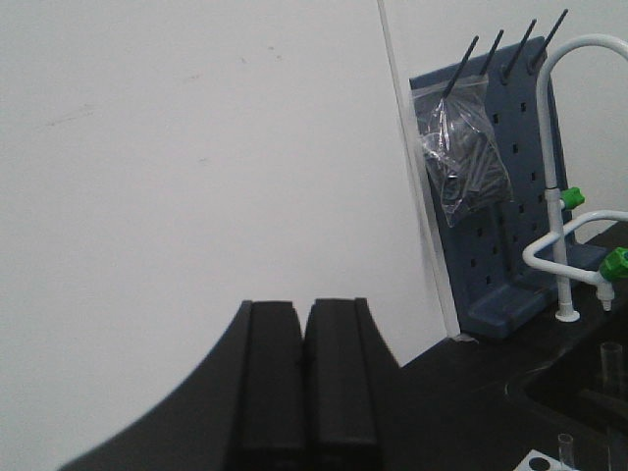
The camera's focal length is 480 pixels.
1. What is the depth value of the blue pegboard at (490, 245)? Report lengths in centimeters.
106.6
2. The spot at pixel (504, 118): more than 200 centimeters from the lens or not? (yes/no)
No.
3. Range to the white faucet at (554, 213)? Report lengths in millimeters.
948
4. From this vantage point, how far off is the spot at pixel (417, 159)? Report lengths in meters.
0.956
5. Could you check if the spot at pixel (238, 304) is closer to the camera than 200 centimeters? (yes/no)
Yes.
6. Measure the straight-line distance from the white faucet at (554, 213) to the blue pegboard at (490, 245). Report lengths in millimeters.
159
